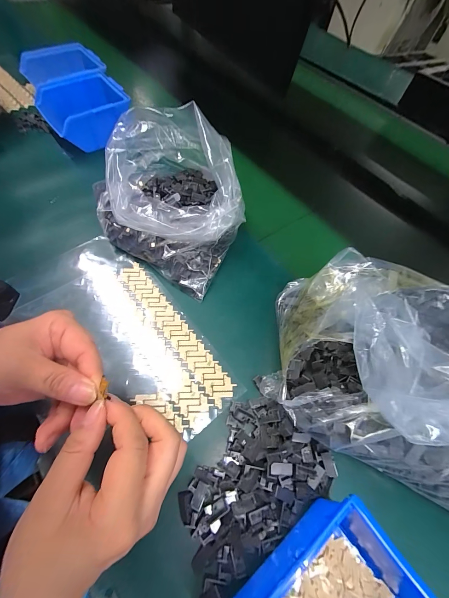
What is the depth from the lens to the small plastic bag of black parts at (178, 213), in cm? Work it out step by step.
Opposite edges: (193, 101), (194, 298)
Actual size parallel to the image plane ≈ 26.8 cm
Apparent size = √((194 - 193)² + (298 - 101)²) = 197 px
Focal length ≈ 260 px
Depth = focal length × actual size / apparent size = 260 × 26.8 / 197 = 35.4 cm
